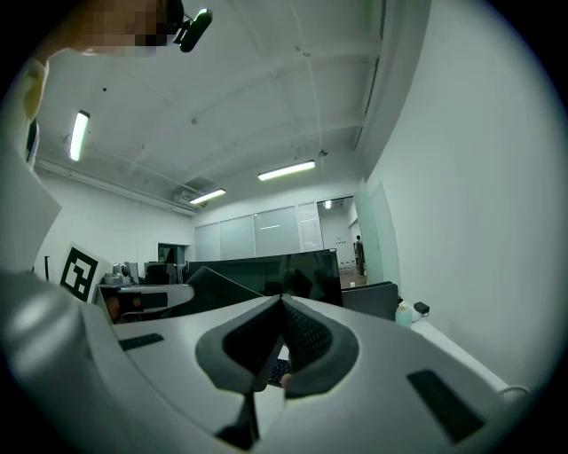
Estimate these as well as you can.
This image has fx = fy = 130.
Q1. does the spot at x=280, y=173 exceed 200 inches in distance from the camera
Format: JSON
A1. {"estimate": false}

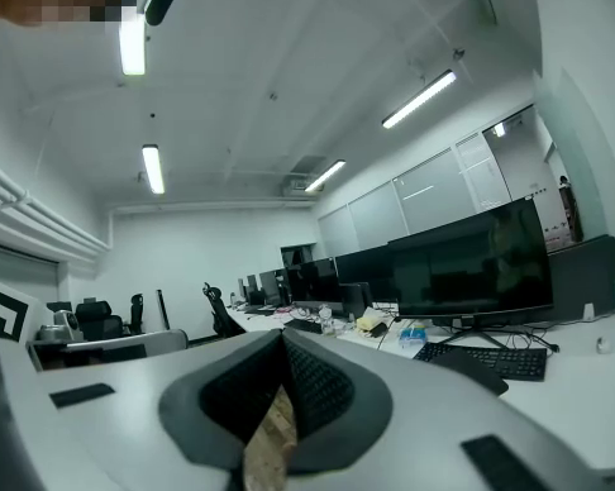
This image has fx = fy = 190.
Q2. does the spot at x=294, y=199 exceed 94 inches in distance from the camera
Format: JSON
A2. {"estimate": true}

